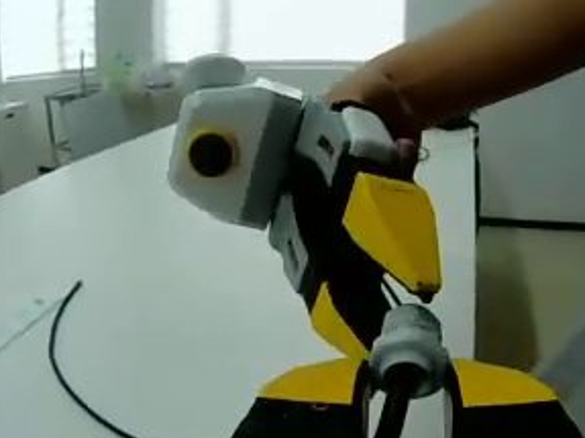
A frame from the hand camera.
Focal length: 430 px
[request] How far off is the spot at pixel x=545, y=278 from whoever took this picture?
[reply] Approximately 1.824 meters.
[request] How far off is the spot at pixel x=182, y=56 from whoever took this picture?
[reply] Approximately 2.790 meters.
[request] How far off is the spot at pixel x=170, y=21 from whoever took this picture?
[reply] Approximately 2.732 meters.
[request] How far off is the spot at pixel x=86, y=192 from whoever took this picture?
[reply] Approximately 1.026 meters.
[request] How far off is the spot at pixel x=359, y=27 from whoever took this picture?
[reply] Approximately 2.240 meters.
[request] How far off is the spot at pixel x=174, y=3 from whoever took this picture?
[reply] Approximately 2.665 meters.
